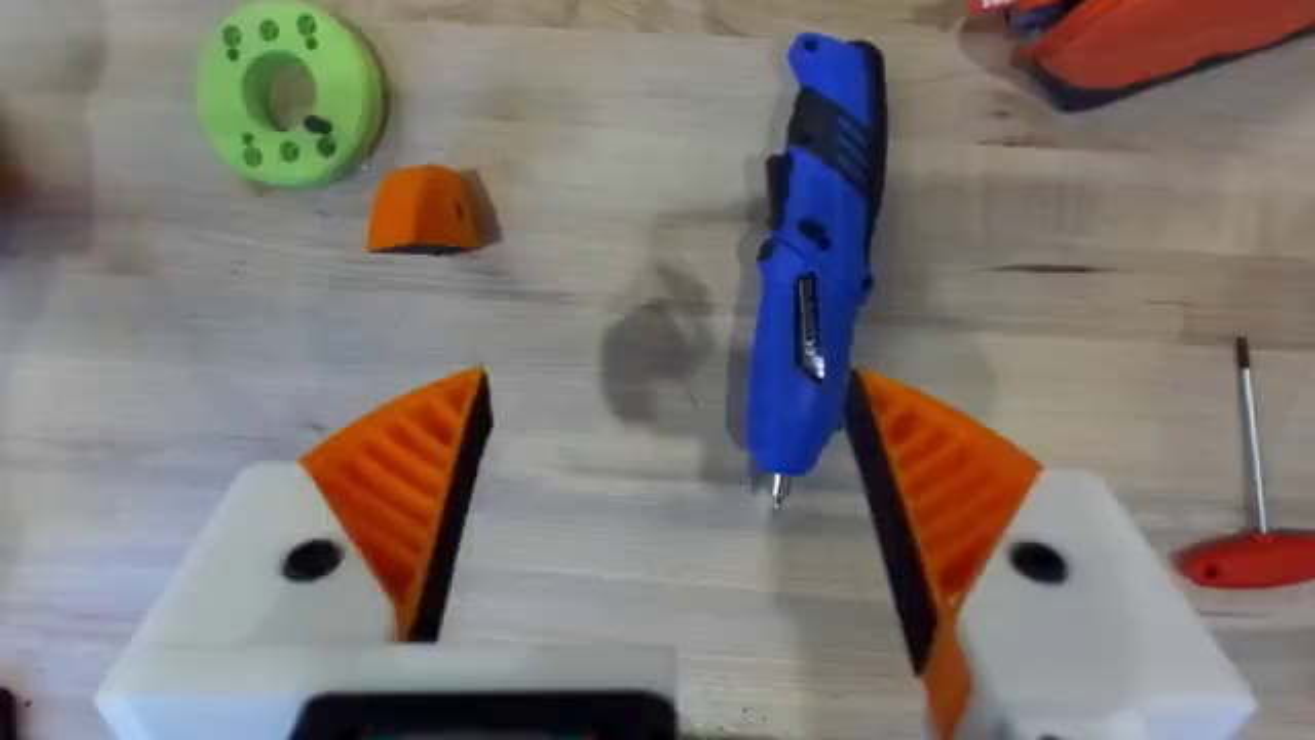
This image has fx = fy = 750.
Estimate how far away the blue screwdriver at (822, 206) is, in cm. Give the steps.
Physical size ≈ 19.9 cm
Edges: (798, 475), (837, 39)
Size in the image = sqrt((837 - 798)^2 + (475 - 39)^2) = 438 px
Distance from the camera = focal length * physical size / size in the image = 750 * 19.9 / 438 = 34.1 cm
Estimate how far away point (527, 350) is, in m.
0.393
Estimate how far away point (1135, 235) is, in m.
0.368
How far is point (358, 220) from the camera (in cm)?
38.9
